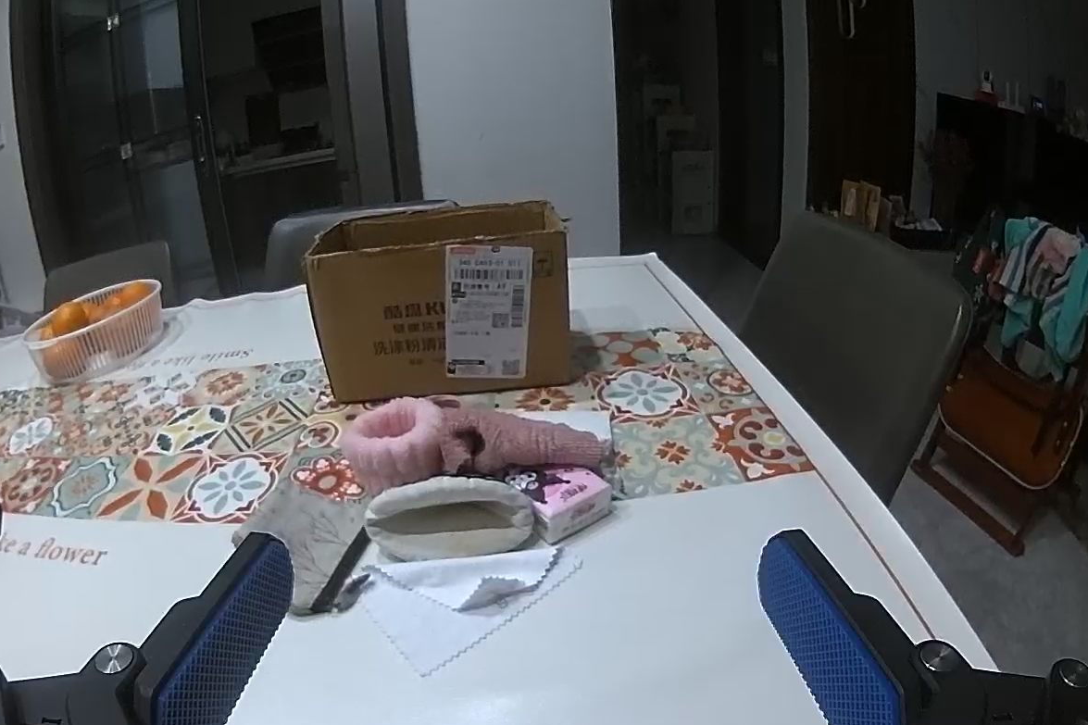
Need depth of the white cloth from the camera. A rough figure will do.

31 cm.

What's the end-to-end length of the cream pouch at 451,517? A rough figure will do.

10 cm.

Tell me which of the open cardboard box and the grey zip pouch at 317,540 sits nearer to the lens.

The grey zip pouch.

From the camera, how far is the pink tissue pack? A rough figure will do.

35 cm.

Depth reading at the cream pouch at 451,517? A rough figure will do.

35 cm.

